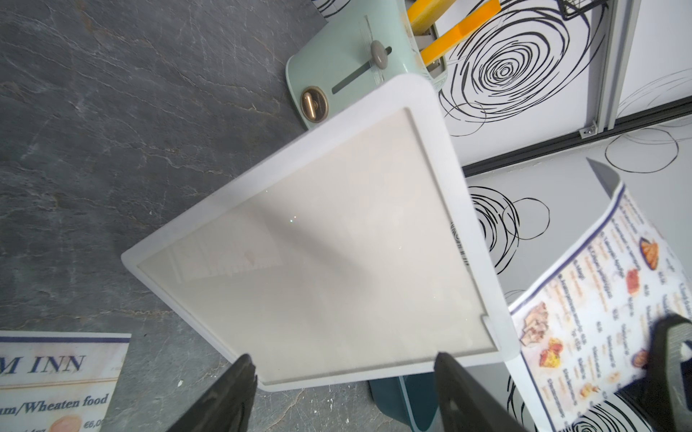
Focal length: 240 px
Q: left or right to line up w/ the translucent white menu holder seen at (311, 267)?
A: left
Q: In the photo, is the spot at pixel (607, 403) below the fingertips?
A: yes
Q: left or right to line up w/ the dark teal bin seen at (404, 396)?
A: right
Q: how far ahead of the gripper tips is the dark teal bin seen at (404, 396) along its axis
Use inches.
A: 4.1in
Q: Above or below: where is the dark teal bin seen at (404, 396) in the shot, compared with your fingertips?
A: below
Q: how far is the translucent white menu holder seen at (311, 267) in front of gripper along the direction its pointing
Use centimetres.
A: 4.9cm
